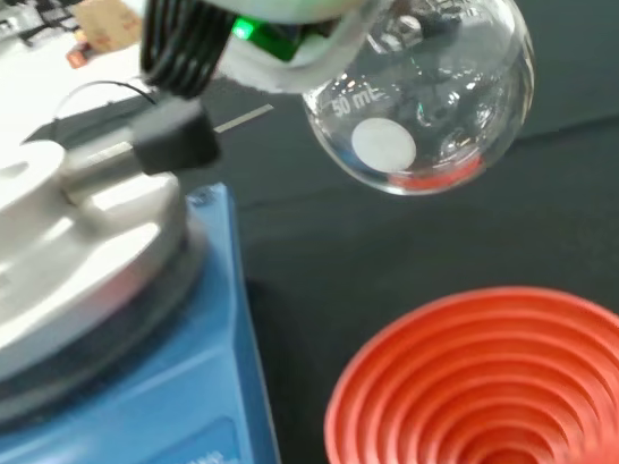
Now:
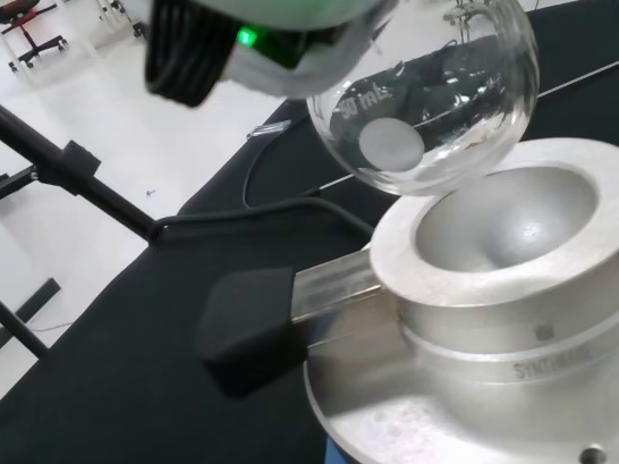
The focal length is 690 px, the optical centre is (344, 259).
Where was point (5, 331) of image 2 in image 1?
out of view
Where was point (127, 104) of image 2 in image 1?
out of view
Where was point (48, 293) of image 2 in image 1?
out of view
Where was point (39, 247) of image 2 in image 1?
out of view
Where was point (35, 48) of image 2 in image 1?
out of view
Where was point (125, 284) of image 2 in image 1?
out of view
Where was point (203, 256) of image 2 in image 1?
out of view
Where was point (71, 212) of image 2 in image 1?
out of view
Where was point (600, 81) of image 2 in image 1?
[244, 128]
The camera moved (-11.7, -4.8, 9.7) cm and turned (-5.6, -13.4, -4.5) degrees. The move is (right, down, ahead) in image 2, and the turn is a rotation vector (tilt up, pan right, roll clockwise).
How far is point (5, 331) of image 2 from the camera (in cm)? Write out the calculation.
Match in image 1: out of view, so can't triangulate
Depth ≈ 214.9 cm
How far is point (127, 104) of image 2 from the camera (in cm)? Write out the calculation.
Match in image 1: out of view, so can't triangulate
Depth ≈ 395.5 cm
